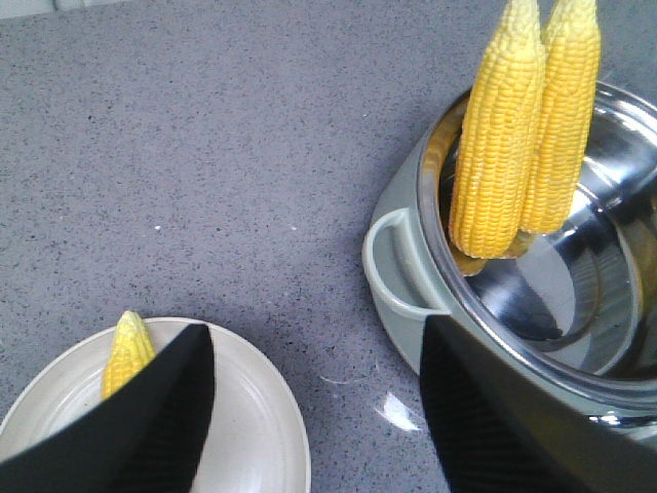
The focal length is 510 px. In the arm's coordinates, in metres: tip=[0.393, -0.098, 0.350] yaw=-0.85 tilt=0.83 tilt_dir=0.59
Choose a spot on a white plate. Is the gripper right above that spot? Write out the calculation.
White plate: pixel (257, 451)
Spot straight below the gripper: (254, 429)
Offset right in the picture ≈ 0.002 m
Offset up in the picture ≈ -0.014 m
Picture right, in the arm's axes = (cos(yaw), sin(yaw)) = (cos(-0.85), sin(-0.85)) = (0.660, -0.751)
Picture up, in the arm's axes = (-sin(yaw), cos(yaw)) = (0.751, 0.660)
Move = offset right * picture right + offset up * picture up = 0.002 * (0.660, -0.751) + (-0.014) * (0.751, 0.660) = (-0.009, -0.011) m
New position = tip + move = (0.393, -0.098) + (-0.009, -0.011) = (0.384, -0.109) m
Length of the move = sqrt((-0.009)^2 + (-0.011)^2) = 0.014 m
Lined up (within 0.02 m)? 0.014 < 0.02, so yes
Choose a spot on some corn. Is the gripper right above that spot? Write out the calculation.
Corn: pixel (500, 122)
Spot straight below the gripper: (254, 429)
Offset right in the picture ≈ 0.133 m
Offset up in the picture ≈ 0.167 m
Picture right, in the arm's axes = (cos(yaw), sin(yaw)) = (cos(-0.85), sin(-0.85)) = (0.660, -0.751)
Picture up, in the arm's axes = (-sin(yaw), cos(yaw)) = (0.751, 0.660)
Move = offset right * picture right + offset up * picture up = 0.133 * (0.660, -0.751) + 0.167 * (0.751, 0.660) = (0.213, 0.010) m
New position = tip + move = (0.393, -0.098) + (0.213, 0.010) = (0.606, -0.088) m
Length of the move = sqrt(0.213^2 + 0.010^2) = 0.213 m
Lined up (within 0.02 m)? 0.213 >= 0.02, so no
